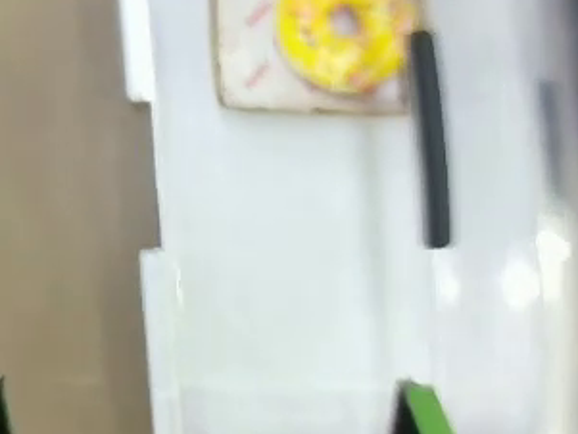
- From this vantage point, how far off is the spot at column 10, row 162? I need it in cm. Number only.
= 46.1
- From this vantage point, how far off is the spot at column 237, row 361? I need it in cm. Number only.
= 47.7
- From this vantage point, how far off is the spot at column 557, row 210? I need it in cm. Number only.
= 50.6
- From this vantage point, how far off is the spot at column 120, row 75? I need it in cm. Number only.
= 47.0
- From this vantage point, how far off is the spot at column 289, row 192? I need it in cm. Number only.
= 48.0
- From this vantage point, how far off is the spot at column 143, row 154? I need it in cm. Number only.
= 47.4
